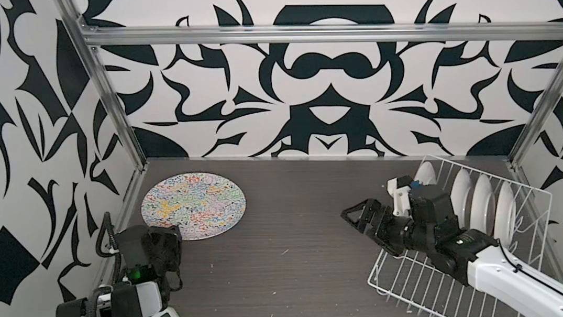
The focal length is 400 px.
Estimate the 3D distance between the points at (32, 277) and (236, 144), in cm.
64.9
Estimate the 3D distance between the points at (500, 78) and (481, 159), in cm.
27.7
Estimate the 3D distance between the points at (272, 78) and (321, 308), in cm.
62.0
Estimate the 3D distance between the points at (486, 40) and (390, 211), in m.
0.572
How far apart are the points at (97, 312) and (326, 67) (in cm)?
80.9
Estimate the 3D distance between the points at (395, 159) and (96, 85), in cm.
88.9
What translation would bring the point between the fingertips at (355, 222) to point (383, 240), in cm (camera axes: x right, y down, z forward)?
4.3, 2.7, -9.2
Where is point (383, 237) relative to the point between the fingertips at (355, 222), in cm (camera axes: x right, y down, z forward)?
4.2, 2.1, -9.5
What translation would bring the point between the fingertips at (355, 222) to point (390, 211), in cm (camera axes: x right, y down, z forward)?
5.8, -2.6, -8.6
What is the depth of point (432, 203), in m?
0.635
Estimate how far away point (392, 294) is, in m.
0.843
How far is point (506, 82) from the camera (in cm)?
109.1
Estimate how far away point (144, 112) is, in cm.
115.6
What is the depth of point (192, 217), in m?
0.987
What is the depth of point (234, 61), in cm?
104.1
